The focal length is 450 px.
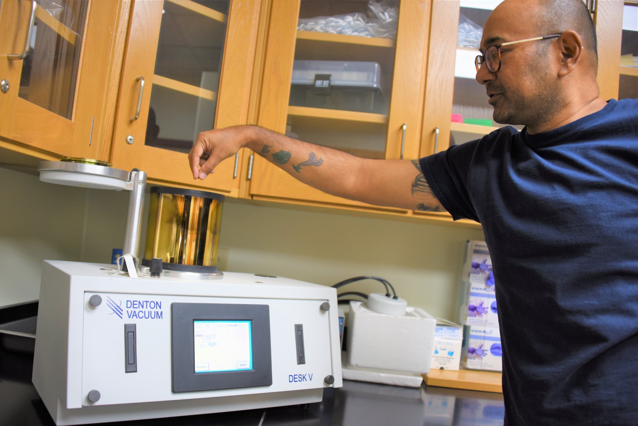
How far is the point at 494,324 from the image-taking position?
57.4 inches

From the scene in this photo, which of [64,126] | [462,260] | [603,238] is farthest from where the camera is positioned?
[462,260]

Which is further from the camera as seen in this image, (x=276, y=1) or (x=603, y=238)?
(x=276, y=1)

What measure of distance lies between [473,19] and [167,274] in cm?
115

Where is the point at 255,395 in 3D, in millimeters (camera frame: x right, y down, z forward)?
(-131, 376, 921)

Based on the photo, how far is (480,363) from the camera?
1444 millimetres

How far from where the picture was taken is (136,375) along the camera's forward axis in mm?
783

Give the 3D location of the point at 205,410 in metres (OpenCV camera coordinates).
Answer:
(-0.22, 0.38, 0.87)

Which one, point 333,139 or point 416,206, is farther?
point 333,139

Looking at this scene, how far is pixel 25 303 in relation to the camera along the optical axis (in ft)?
4.06

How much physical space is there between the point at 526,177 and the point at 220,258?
42.1 inches

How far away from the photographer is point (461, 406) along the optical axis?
1.18 m

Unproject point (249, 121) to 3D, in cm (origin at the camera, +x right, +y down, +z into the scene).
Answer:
(-20, -27, 132)

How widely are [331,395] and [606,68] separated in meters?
1.21

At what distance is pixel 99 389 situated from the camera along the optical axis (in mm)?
748

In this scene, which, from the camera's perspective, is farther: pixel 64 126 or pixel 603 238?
pixel 64 126

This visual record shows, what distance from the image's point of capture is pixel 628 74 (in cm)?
133

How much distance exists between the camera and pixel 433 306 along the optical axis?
161 cm

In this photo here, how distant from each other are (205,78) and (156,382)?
2.81ft

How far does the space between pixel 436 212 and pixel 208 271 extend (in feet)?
2.12

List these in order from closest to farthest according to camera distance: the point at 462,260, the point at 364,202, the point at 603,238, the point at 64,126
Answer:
the point at 603,238
the point at 64,126
the point at 364,202
the point at 462,260

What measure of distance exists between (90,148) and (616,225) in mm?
1109

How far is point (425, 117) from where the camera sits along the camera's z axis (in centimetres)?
132
